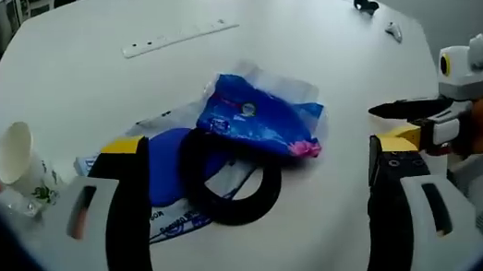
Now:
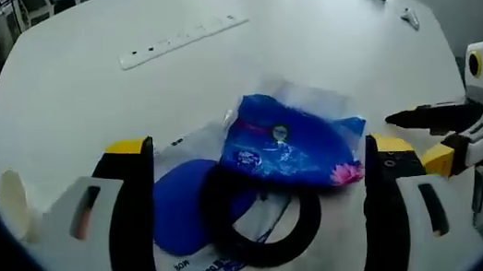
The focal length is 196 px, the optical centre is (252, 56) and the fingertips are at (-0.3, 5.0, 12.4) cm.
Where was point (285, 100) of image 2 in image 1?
[254, 82]
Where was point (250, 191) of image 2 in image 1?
[220, 154]
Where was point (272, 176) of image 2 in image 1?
[239, 140]
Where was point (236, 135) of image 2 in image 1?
[213, 106]
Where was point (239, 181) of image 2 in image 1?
[211, 144]
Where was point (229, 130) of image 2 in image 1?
[207, 101]
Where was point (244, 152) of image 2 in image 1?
[217, 118]
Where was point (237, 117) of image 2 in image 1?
[215, 91]
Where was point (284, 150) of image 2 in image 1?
[251, 122]
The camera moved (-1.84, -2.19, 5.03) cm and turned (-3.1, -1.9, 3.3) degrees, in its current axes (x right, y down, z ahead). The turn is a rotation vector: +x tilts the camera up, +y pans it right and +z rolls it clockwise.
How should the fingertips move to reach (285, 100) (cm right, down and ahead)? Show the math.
Match in image 1: (254, 82)
Lens distortion: small
Corrected for the turn = (254, 82) rotated by (3.1, 1.9, -3.3) degrees = (262, 71)
Shift in y = 71 − 100 = -29 px
Pixels from centre = 71 − 56 = 15 px
Depth = (focal length × move down − pixels from centre × move ahead) / shift = (196 × (-2.19) − 15 × 5.03) / (-29) = (-429.24 − 75.45) / (-29) = -504.69 / (-29) = 17.4 cm
Right of the camera = (x − centre x) × depth / focal length = (285 − 252) × 17.4 / 196 = 2.9 cm
Down from the camera = (y − centre y) × depth / focal length = (100 − 56) × 17.4 / 196 = 3.9 cm
Offset = (right, down, depth) − fingertips = (2.9, 3.9, 17.4) − (-0.3, 5.0, 12.4) = (3.2, -1.1, 5.0) cm
Would the fingertips close on that exact spot? no
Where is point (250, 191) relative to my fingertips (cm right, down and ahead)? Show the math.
Match in image 1: (220, 154)
Lens distortion: too large to triangulate
Estimated depth ≈ 14.3 cm
Right of the camera ≈ -0.2 cm
Down from the camera ≈ 11.9 cm
Offset = (right, down, depth) − fingertips = (-0.2, 11.9, 14.3) − (-0.3, 5.0, 12.4) = (0.1, 6.9, 1.9) cm
Would the fingertips close on that exact spot? no
